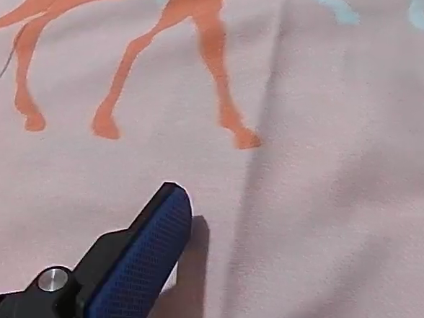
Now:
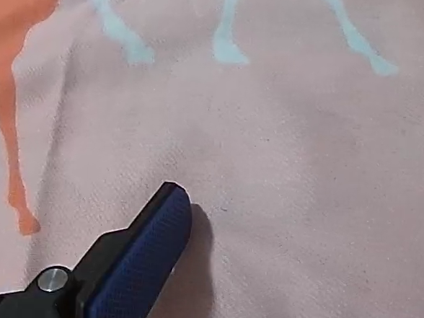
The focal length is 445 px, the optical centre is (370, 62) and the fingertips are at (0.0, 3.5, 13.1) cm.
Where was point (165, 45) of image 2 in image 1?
[368, 11]
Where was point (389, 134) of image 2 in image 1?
out of view
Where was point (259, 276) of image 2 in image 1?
out of view
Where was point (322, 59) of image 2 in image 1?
out of view
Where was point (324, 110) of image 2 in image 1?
out of view
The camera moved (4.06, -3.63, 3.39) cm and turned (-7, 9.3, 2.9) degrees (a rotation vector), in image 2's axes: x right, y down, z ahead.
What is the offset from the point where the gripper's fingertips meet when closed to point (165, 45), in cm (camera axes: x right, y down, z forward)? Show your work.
Match in image 1: (368, 11)
Lens distortion: too large to triangulate
Depth by eye ≈ 14.6 cm
Right of the camera ≈ -7.3 cm
Down from the camera ≈ -0.6 cm
From the fingertips = (right, down, depth) − fingertips = (-7.3, -0.6, 14.6) − (0.0, 3.5, 13.1) = (-7.3, -4.1, 1.5) cm
Would the fingertips close on that exact spot? no
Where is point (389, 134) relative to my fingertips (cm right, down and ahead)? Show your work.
Match in image 1: out of view, so can't triangulate
Depth by eye ≈ 13.9 cm
Right of the camera = (x − centre x) × depth / focal length = (389 − 370) × 13.9 / 445 = 0.6 cm
Down from the camera = (y − centre y) × depth / focal length = (134 − 62) × 13.9 / 445 = 2.2 cm
From the fingertips = (right, down, depth) − fingertips = (0.6, 2.2, 13.9) − (0.0, 3.5, 13.1) = (0.6, -1.3, 0.8) cm
Would the fingertips close on that exact spot? maybe
